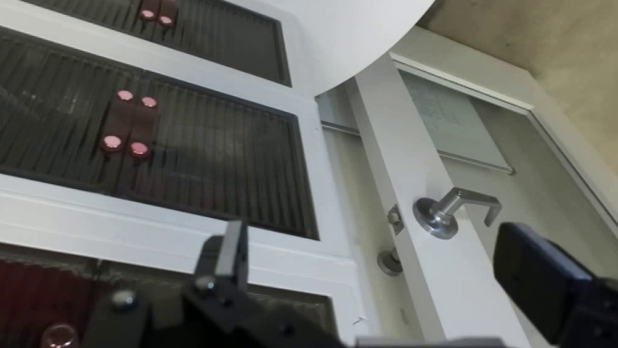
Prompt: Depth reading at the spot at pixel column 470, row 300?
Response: Roughly 71.4 centimetres.

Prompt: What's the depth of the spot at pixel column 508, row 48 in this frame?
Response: Roughly 160.5 centimetres.

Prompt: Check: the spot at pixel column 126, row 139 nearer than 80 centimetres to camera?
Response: Yes.

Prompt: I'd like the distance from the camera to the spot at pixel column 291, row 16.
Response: Roughly 76.2 centimetres.

